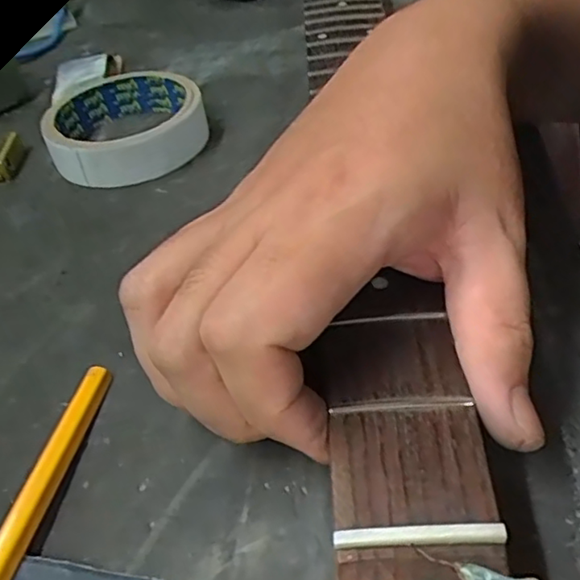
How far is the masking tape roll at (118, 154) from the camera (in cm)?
35.3
